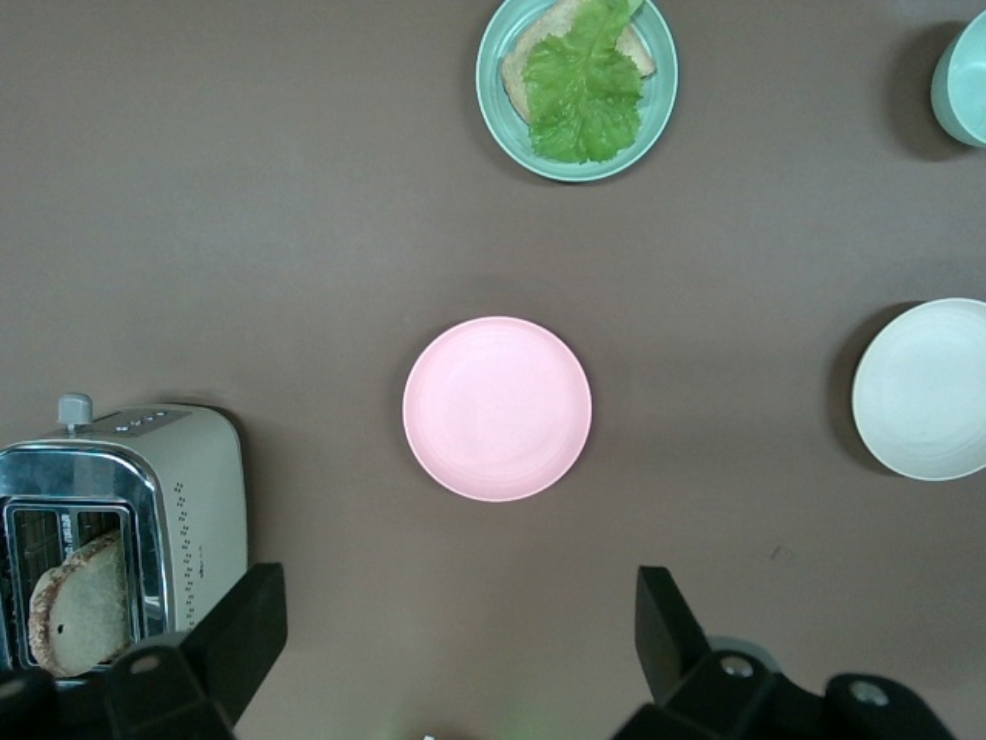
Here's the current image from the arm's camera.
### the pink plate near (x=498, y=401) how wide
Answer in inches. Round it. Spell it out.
eight inches

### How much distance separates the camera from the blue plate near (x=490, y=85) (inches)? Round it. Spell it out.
twenty-three inches

